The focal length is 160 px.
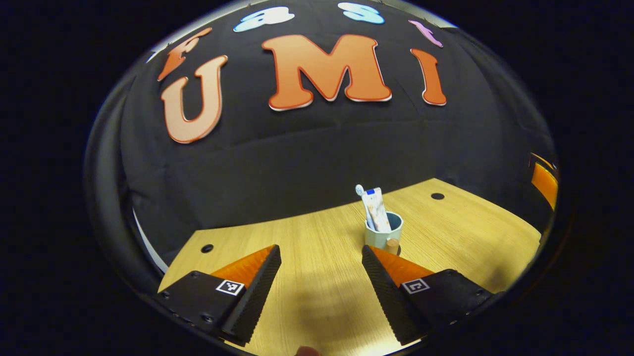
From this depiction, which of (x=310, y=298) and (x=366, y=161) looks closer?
(x=310, y=298)

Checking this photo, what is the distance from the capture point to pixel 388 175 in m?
0.552

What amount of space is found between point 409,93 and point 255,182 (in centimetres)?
64.9

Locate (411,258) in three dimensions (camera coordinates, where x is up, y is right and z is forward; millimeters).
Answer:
(-201, 217, 274)

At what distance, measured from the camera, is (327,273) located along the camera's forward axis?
0.292 meters

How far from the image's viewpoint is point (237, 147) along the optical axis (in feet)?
1.396

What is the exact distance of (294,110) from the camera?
403 millimetres

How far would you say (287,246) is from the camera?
0.400 m

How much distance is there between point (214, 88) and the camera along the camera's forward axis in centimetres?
32.6

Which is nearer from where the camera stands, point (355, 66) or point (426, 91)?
point (355, 66)

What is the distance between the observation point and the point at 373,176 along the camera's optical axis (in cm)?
54.2

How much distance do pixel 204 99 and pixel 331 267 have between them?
0.635 metres

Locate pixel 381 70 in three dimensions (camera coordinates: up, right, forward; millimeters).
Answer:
(409, 211, 361)

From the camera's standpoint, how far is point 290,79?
35.6 centimetres

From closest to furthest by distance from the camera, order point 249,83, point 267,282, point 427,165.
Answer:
point 267,282
point 249,83
point 427,165

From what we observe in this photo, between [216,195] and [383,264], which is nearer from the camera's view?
[383,264]

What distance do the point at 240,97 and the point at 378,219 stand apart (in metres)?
0.503

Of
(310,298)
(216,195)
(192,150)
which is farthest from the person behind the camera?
(216,195)

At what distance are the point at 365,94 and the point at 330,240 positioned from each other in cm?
49.5

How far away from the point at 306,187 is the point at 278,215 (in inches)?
6.47

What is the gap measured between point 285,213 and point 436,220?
515mm

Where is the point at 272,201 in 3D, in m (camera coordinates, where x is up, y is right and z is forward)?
(-0.082, -0.153, 0.527)

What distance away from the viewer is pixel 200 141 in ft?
1.291
